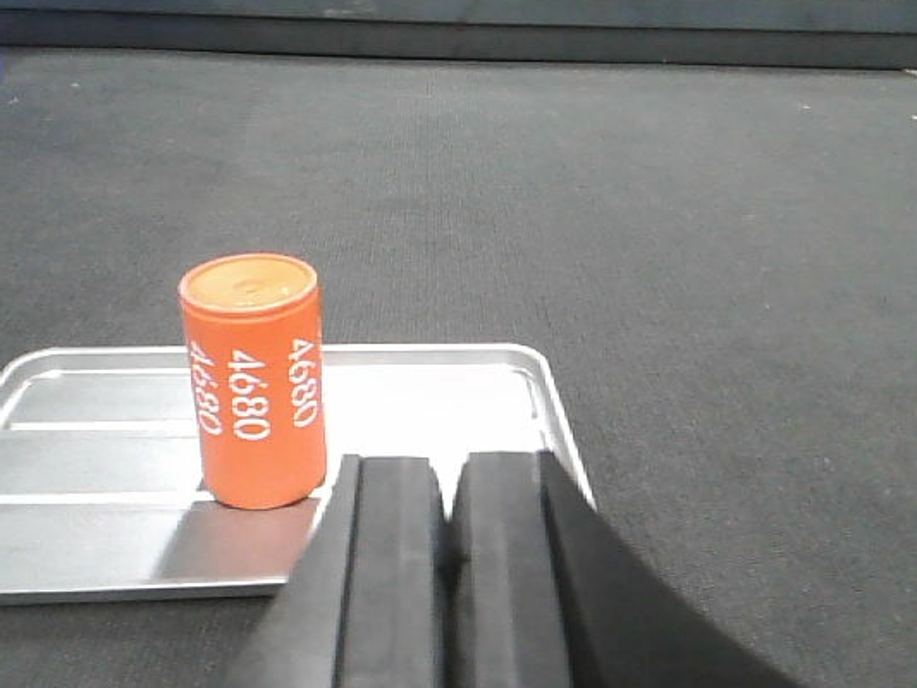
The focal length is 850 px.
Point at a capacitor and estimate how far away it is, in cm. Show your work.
Position in the image: (253, 380)
Edges: (248, 253), (259, 509)
Size in pixels = sqrt((259 - 248)^2 + (509 - 253)^2) = 256 px
Real size ≈ 9.1 cm
Depth = focal length * real size / size in pixels = 850 * 9.1 / 256 = 30.2 cm
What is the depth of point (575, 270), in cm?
49.0
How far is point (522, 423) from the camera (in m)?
0.355
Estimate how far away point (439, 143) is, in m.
0.696
